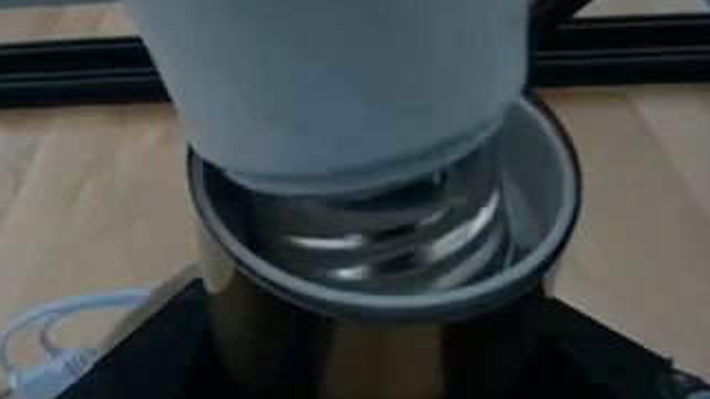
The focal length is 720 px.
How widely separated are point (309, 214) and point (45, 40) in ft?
1.98

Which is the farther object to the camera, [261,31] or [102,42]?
[102,42]

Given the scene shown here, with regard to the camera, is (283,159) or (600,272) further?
(600,272)

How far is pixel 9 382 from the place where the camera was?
345 millimetres

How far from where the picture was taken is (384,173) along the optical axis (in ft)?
0.21

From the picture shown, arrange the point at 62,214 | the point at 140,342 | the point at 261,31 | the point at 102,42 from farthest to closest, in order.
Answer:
the point at 102,42, the point at 62,214, the point at 140,342, the point at 261,31

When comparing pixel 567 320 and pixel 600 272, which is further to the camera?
pixel 600 272

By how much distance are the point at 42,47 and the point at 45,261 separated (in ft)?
0.77

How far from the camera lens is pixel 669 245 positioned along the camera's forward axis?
0.42 meters

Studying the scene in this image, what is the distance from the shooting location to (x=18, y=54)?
21.96 inches

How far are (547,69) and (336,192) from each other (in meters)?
0.50

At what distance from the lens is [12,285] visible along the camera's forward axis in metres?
0.39

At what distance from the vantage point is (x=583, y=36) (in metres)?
0.56

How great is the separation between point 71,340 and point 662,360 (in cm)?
34.4

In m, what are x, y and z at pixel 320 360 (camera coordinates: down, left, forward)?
(0.015, 0.003, 0.068)

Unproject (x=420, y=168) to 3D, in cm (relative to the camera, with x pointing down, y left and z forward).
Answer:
(-0.3, -0.6, 6.5)

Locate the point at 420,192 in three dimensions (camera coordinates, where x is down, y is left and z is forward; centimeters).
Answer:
(-0.1, -0.6, 6.7)

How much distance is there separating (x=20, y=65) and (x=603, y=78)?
1.481 ft

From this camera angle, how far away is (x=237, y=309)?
0.07 meters

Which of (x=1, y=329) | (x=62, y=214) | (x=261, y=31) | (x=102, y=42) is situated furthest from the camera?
(x=102, y=42)

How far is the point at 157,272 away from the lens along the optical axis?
0.40 m

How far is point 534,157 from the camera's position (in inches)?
3.10
